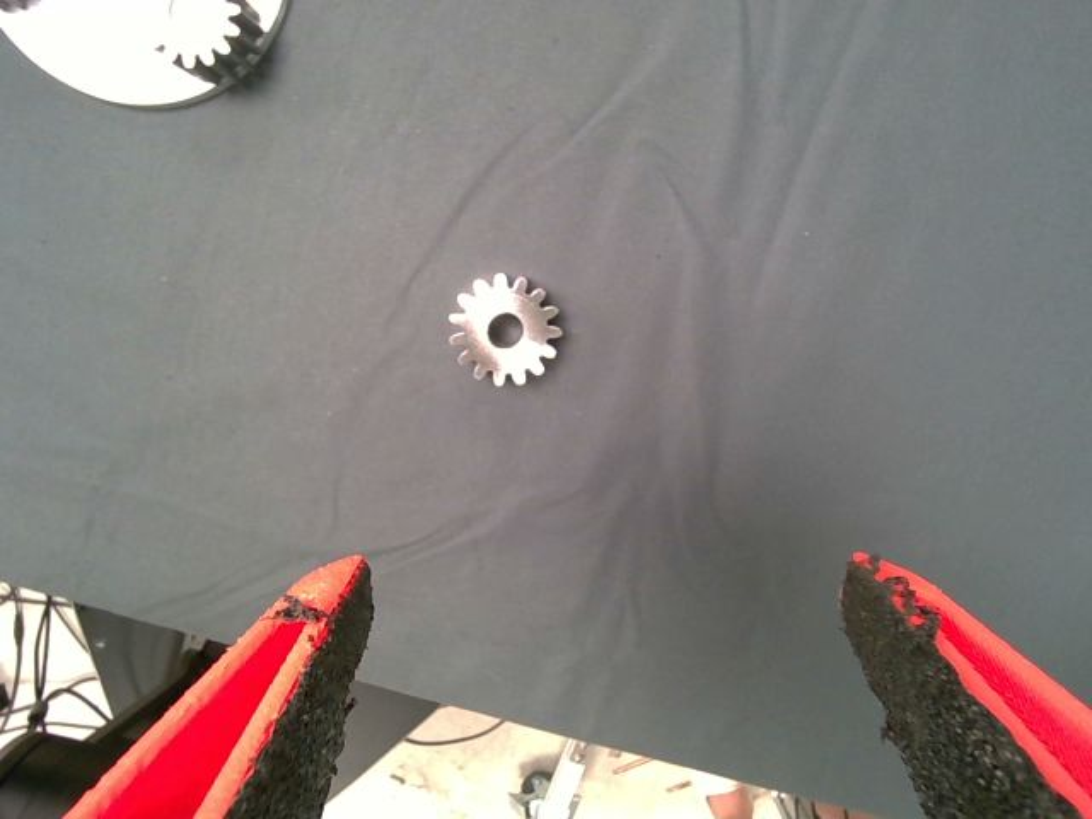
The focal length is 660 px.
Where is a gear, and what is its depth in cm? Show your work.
Position in the image: (499, 302)
Opposite edges: (501, 273), (509, 375)
Apparent size = √((509 - 501)² + (375 - 273)²) = 102 px
Physical size ≈ 4.6 cm
Depth = focal length × physical size / apparent size = 660 × 4.6 / 102 = 29.8 cm
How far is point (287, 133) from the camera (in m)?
0.306
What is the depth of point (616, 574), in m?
0.350
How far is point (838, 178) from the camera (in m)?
0.322
